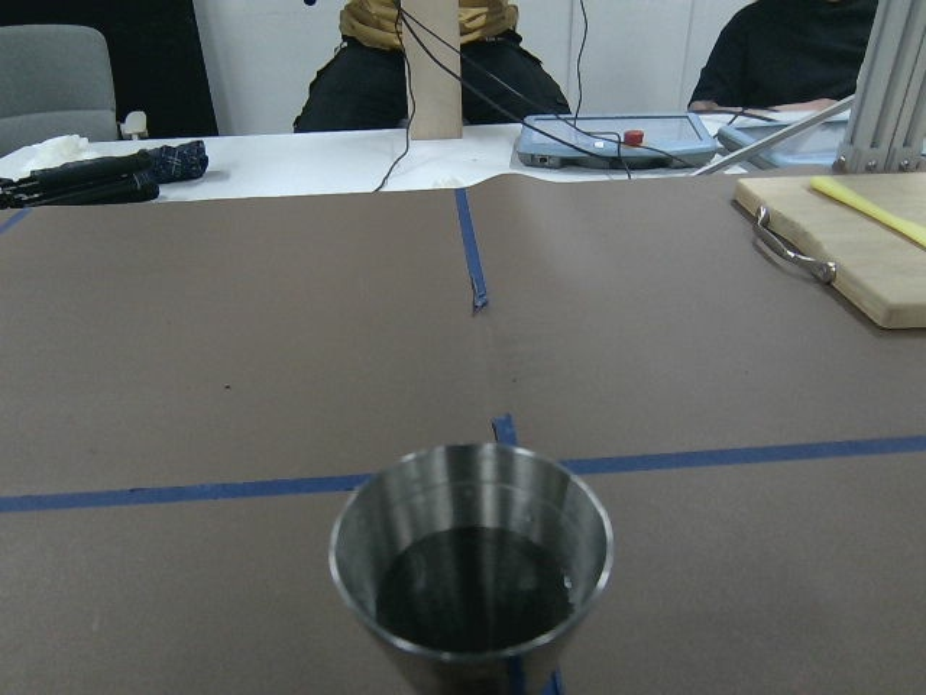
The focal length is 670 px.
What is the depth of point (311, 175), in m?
1.03
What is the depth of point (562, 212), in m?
0.57
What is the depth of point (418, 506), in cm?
14.0
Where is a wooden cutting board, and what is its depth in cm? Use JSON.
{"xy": [878, 264], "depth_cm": 42.6}
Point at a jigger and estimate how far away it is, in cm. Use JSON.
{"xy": [470, 556], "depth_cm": 14.5}
